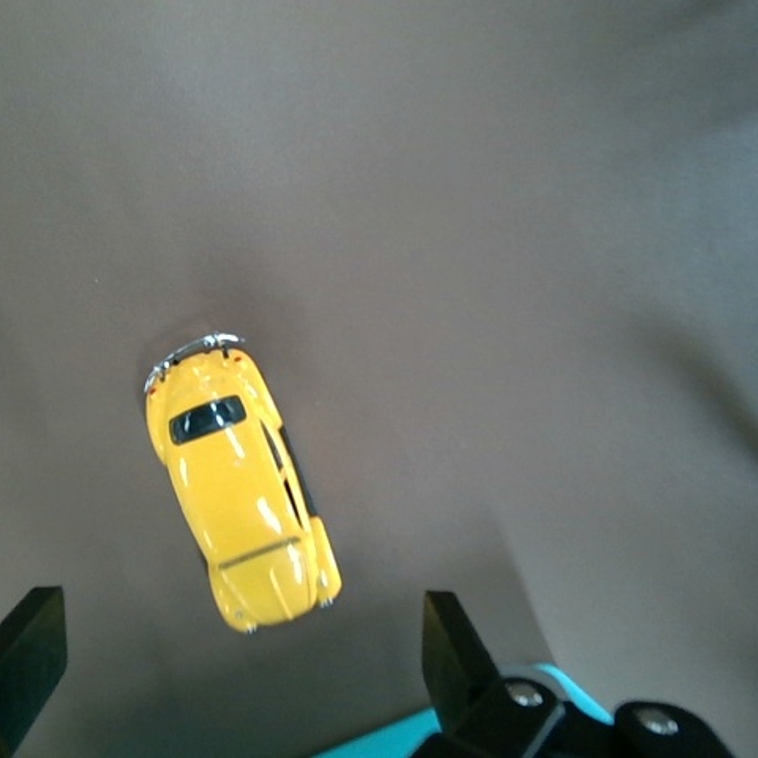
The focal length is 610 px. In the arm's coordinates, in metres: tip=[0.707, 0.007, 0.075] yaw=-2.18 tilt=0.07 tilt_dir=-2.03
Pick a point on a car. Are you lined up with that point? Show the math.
Car: pixel (239, 491)
Going straight down, the gripper lands at: (246, 538)
Error right in the image ≈ -0.002 m
Error up in the image ≈ 0.017 m
Image right, in the arm's axes = (cos(yaw), sin(yaw)) = (cos(-2.18), sin(-2.18)) = (-0.572, -0.820)
Image up, in the arm's axes = (-sin(yaw), cos(yaw)) = (0.820, -0.572)
Move = error right × image right + error up × image up = -0.002 × (-0.572, -0.820) + 0.017 × (0.820, -0.572) = (0.015, -0.008) m
New position = tip + move = (0.707, 0.007) + (0.015, -0.008) = (0.722, -0.001) m
Distance to move = √(0.015² + (-0.008)²) = 0.017 m
Lined up (within 0.02 m)? 0.017 < 0.02, so yes
